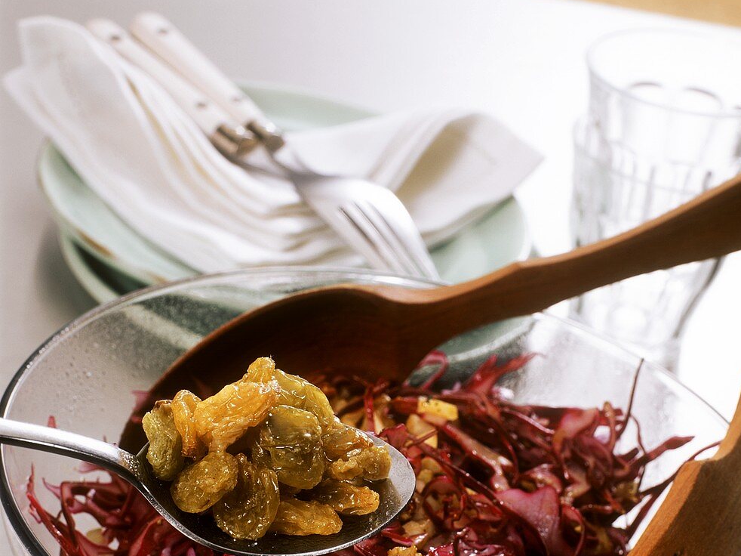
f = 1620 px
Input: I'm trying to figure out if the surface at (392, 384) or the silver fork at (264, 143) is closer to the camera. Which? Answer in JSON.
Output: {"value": "surface at (392, 384)"}
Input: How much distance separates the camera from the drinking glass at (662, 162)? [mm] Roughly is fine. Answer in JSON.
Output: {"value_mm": 648}
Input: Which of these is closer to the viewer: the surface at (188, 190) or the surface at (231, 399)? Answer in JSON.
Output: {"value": "surface at (231, 399)"}
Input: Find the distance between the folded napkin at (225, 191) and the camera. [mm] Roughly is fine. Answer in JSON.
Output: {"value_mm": 643}
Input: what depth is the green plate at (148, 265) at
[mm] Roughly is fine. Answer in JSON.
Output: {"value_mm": 602}
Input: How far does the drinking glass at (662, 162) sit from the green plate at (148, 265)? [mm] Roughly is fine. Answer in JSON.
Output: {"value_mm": 208}
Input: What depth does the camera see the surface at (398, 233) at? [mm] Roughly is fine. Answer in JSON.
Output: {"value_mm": 610}
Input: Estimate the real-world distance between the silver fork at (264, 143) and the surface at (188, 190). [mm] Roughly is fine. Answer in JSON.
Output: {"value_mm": 46}
